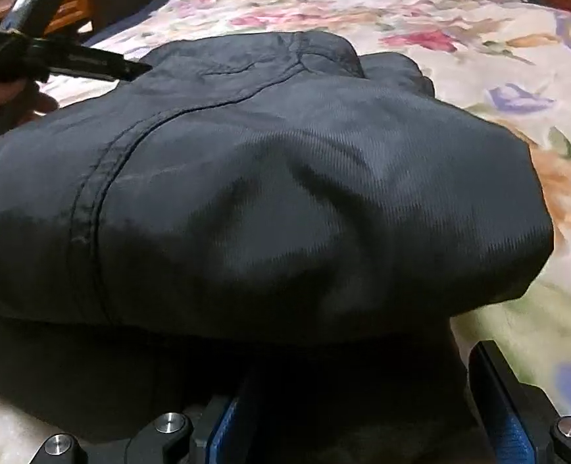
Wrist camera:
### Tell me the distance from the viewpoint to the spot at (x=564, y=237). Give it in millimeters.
177 mm

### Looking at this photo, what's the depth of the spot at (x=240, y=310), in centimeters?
7.4 cm

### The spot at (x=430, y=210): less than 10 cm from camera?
Yes

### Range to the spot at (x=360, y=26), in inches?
26.3 in

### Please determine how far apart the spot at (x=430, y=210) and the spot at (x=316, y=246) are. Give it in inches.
0.8 in

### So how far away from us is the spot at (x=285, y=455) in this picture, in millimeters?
100 mm

